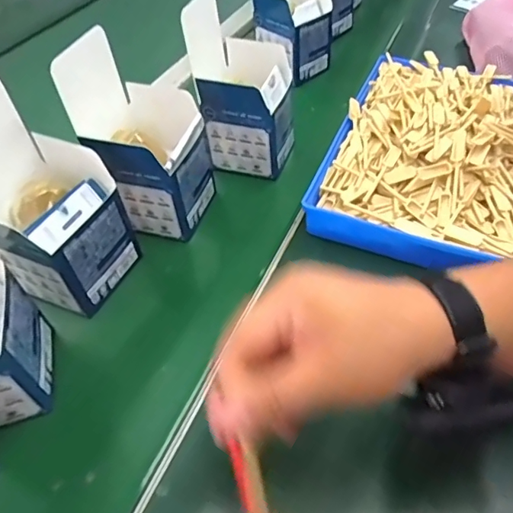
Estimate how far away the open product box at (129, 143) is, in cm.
45.8
